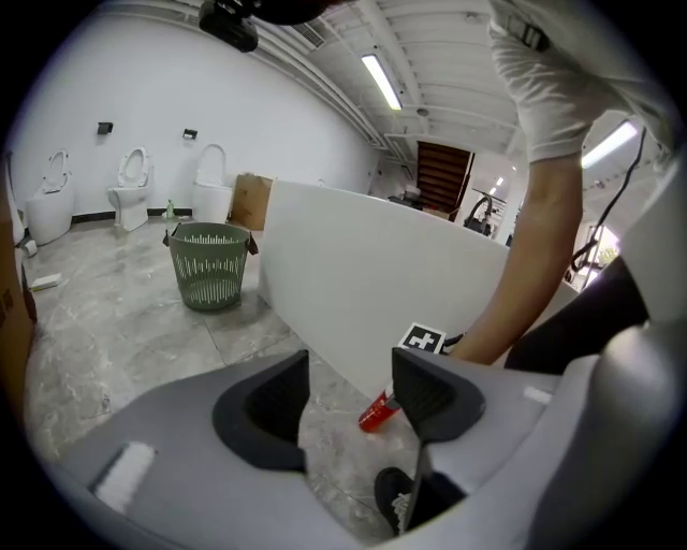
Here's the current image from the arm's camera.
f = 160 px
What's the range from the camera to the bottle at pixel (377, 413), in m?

Approx. 0.311 m.

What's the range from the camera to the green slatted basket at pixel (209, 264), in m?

Approx. 0.473 m.

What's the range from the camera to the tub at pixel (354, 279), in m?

Approx. 0.427 m.

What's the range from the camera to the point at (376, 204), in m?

Approx. 0.362 m.

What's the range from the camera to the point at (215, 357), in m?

Approx. 0.402 m.

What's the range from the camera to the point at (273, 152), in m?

Approx. 2.072 m.

